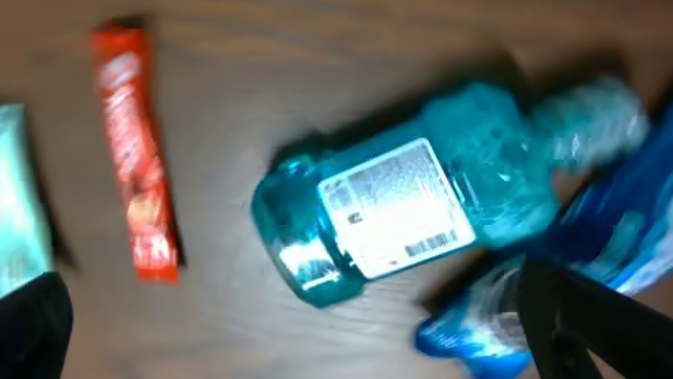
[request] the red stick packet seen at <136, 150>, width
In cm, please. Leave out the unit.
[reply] 2.9
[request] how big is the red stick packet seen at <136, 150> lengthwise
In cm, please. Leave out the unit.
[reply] 15.5
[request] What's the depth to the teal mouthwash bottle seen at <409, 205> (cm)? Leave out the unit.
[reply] 19.9
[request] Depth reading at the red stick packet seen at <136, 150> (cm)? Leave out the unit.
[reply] 24.7
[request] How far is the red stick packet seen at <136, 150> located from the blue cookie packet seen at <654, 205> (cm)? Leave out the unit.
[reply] 24.9
